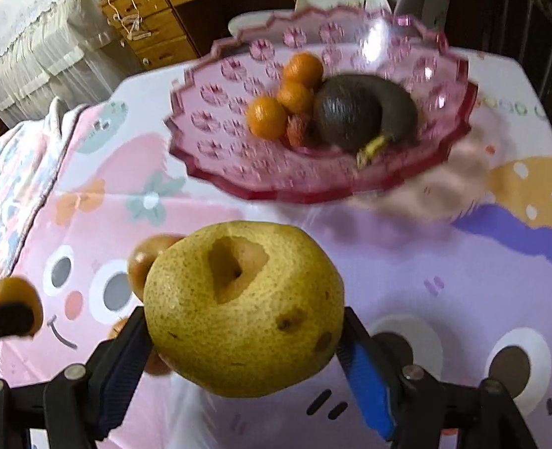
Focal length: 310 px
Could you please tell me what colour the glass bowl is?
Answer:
The glass bowl is pink.
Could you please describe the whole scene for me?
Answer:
A black gripper is at a large, rounded yellow fruit above a pastel cloth with a cartoon-like pattern. Behind it is a pink glass bowl with a scalloped rim, holding small orange fruits, a small reddish one and dark fruits. A few more small orange-brown round items lie near the gripper, and a wooden piece of furniture is in the background.
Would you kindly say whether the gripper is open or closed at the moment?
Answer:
The gripper's jaws are partly open, with a large yellow fruit between them.
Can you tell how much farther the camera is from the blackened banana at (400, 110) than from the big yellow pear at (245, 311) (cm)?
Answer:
14
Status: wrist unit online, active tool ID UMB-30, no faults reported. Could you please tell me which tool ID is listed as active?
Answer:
The active tool ID is UMB-30.
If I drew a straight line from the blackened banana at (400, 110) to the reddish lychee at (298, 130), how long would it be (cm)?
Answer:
9
